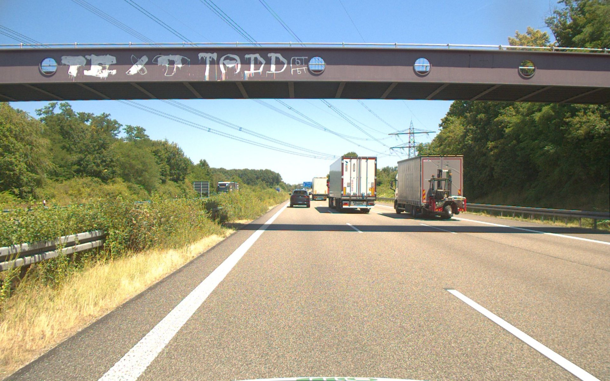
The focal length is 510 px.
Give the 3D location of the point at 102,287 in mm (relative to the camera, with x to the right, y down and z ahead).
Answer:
(-2952, 1360, 7284)

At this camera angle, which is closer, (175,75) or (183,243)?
(183,243)

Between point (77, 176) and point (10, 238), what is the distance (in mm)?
74858

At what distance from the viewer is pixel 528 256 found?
1275 cm

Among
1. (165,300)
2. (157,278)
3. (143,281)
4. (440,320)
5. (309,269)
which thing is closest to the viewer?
(440,320)

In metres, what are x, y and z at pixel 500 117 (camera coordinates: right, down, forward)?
(16.10, -5.59, 43.30)

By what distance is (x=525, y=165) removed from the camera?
41.6 meters

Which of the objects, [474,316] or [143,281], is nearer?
[474,316]

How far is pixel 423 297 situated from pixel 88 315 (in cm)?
460

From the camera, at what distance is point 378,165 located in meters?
36.3

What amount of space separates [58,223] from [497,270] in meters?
8.24

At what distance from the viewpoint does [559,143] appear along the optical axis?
119 feet

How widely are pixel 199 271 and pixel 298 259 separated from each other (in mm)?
2589

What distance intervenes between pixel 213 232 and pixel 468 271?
9.73 meters

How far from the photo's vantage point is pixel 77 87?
65.5ft

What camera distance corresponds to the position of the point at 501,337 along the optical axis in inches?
216

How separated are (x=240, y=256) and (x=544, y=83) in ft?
45.6

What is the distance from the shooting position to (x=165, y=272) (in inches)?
375

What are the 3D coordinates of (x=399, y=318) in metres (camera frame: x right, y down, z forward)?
(1.09, 1.53, 6.26)

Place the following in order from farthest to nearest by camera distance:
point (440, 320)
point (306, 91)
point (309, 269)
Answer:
point (306, 91) > point (309, 269) > point (440, 320)

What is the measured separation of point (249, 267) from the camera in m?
10.4

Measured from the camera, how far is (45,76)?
19.1 m

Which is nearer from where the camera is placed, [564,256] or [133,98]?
[564,256]
